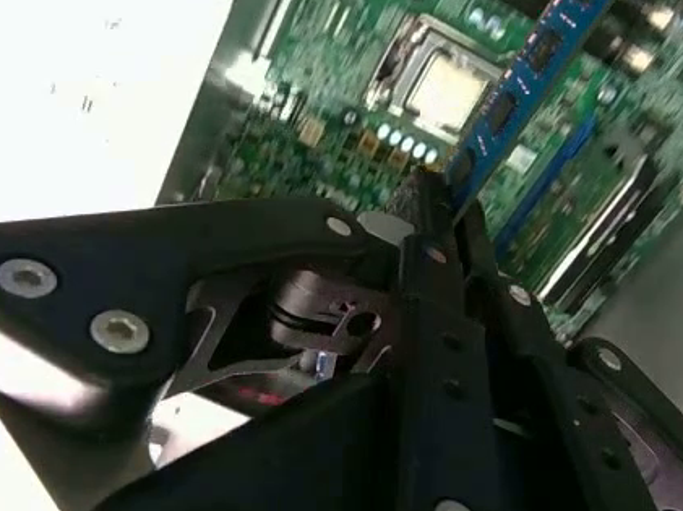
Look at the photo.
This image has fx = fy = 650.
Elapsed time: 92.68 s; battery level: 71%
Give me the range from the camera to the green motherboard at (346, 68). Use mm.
334

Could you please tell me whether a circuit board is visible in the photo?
Yes, it is.

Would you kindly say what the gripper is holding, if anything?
A blue memory module

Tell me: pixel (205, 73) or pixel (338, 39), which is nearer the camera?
pixel (205, 73)

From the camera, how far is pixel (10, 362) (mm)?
71

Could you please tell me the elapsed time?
92.68 s

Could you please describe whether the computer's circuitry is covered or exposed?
The circuitry is exposed, with its components in plain view.

